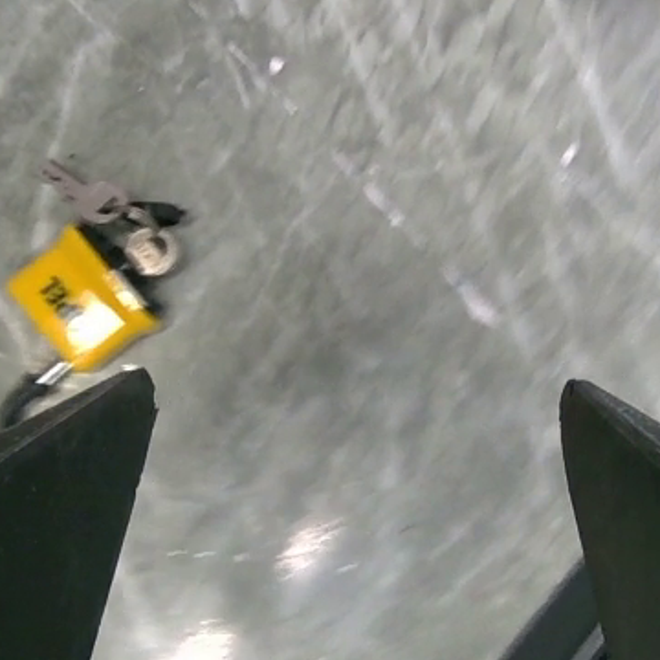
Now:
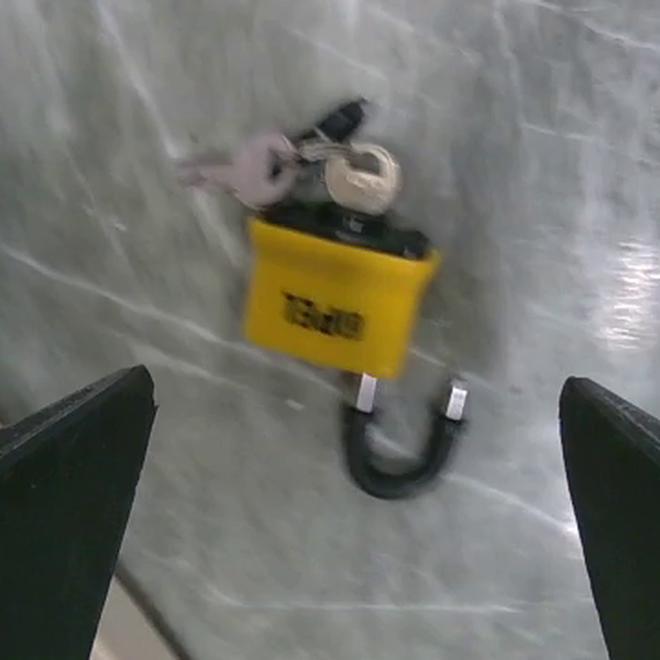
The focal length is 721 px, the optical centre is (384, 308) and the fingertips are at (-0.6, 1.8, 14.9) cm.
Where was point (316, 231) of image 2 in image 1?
[104, 258]
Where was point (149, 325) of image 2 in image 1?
out of view
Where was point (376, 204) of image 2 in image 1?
[148, 268]
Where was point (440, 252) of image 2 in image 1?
[166, 327]
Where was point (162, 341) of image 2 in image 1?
out of view
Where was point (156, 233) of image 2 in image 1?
[0, 186]
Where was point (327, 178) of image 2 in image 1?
[131, 235]
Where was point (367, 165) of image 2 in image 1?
[159, 245]
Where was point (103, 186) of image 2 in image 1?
out of view
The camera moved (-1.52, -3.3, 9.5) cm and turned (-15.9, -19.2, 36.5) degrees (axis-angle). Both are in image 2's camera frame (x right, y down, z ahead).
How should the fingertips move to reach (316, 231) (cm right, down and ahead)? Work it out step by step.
Match in image 1: (104, 258)
Lens distortion: small
With the camera's turn undone = (104, 258) rotated by (15.9, 19.2, -36.5) degrees = (304, 171)
Parallax in y = 171 - 231 = -60 px
Pixels from centre = 171 - 308 = -137 px
Depth = (focal length * move down - pixels from centre * move ahead) / parallax = (721 * (-3.3) - (-137) * 9.5) / (-60) = (-2379.3 - (-1301.5)) / (-60) = -1077.8 / (-60) = 18.0 cm
Right of the camera = (x - centre x) * depth / focal length = (316 - 384) * 18.0 / 721 = -1.7 cm
Down from the camera = (y - centre y) * depth / focal length = (231 - 308) * 18.0 / 721 = -1.9 cm
Offset = (right, down, depth) - fingertips = (-1.7, -1.9, 18.0) - (-0.6, 1.8, 14.9) = (-1.1, -3.7, 3.1) cm
Between the fingers? no
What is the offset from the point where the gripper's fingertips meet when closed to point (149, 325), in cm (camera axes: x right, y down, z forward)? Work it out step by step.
Match in image 1: out of view, so can't triangulate
Depth by eye: about 21.6 cm
Right of the camera = (x - centre x) * depth / focal length = (149 - 384) * 21.6 / 721 = -7.0 cm
Down from the camera = (y - centre y) * depth / focal length = (325 - 308) * 21.6 / 721 = 0.5 cm
Offset = (right, down, depth) - fingertips = (-7.0, 0.5, 21.6) - (-0.6, 1.8, 14.9) = (-6.4, -1.3, 6.7) cm
Between the fingers? no
